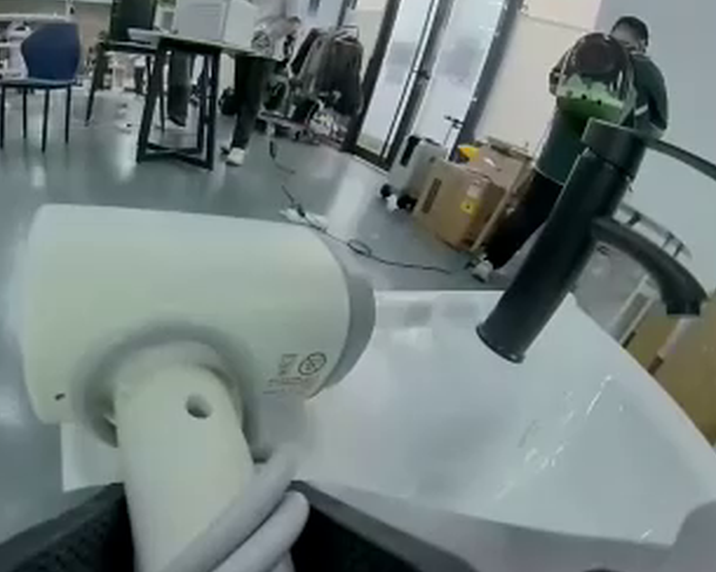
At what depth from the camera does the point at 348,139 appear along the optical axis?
4.503 meters

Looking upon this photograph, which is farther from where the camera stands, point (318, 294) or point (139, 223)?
point (318, 294)

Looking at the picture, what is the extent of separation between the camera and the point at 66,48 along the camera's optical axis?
144.8 cm

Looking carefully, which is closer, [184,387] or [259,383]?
[184,387]

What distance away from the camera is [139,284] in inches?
3.09

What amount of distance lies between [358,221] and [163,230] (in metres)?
2.076

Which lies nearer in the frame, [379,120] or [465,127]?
[465,127]

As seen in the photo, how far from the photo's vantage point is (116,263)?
0.076 m

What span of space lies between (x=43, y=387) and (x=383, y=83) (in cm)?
479.9

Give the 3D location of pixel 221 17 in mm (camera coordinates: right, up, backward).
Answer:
(-574, 1428, -1541)

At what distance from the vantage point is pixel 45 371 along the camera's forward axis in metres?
0.064

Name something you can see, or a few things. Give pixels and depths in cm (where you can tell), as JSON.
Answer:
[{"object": "grey cord", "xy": [228, 549]}, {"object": "hair dryer", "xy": [193, 329], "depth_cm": 8.6}]

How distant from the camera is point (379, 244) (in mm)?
1924

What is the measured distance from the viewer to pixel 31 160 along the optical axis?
1.268m

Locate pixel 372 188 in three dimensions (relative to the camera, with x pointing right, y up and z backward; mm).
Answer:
(143, 830, -3147)

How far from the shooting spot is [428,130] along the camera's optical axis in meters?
3.812

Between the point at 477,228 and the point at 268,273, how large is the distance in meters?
2.502

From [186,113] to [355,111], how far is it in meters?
2.153
